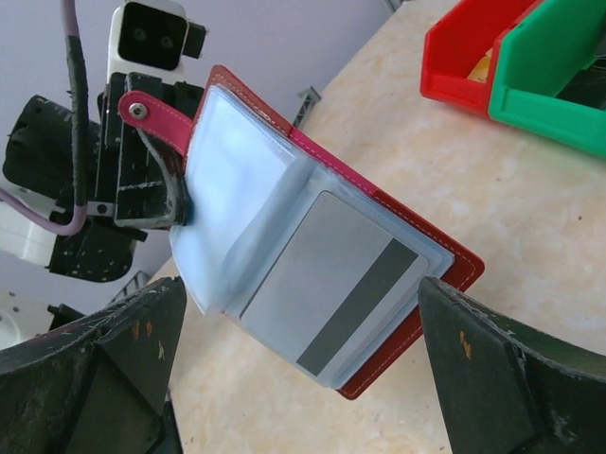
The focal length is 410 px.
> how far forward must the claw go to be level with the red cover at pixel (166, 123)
Approx. 114 millimetres.
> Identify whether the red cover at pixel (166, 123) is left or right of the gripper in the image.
Hmm, left.
